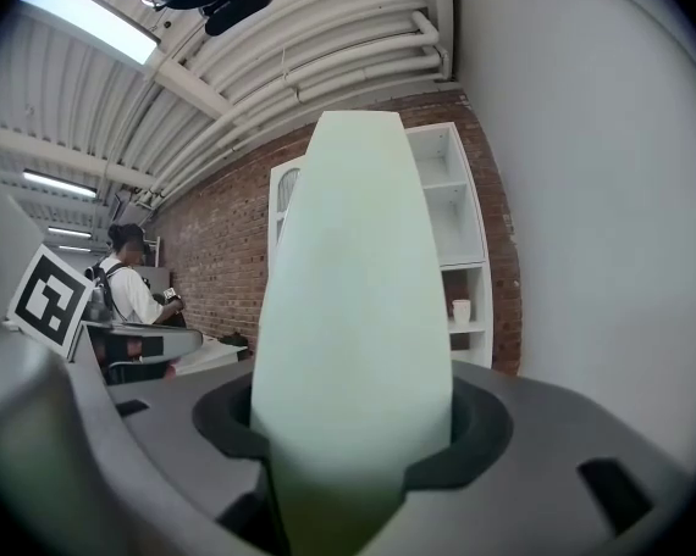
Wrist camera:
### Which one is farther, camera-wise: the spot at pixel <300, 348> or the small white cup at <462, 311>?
The small white cup at <462, 311>

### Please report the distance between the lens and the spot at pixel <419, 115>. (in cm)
~97.2 cm

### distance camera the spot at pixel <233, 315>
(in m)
~1.480 m

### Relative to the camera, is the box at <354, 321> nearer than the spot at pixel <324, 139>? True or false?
True

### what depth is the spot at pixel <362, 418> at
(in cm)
~4.9 cm

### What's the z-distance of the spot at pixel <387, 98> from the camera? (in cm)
~104.7 cm

